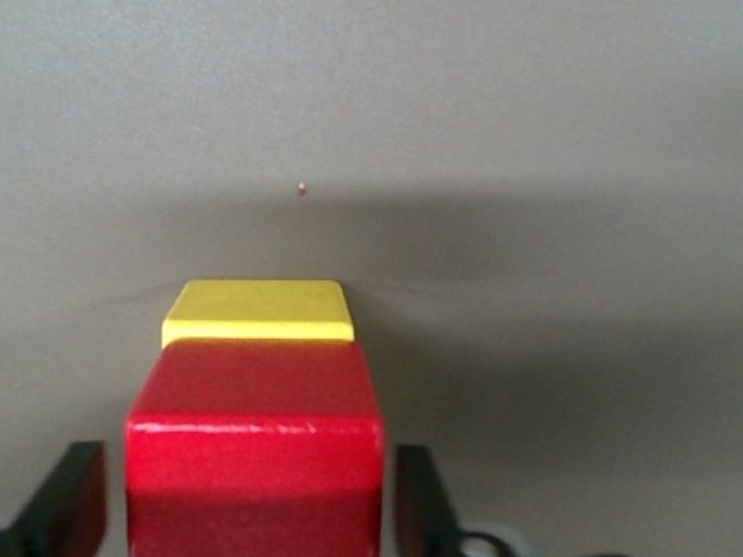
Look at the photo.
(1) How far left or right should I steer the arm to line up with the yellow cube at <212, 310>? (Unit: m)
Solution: 0.012 meters to the left
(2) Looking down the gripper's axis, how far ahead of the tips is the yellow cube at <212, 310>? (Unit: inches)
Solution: ~1.1 inches
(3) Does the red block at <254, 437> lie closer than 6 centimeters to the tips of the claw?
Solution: Yep
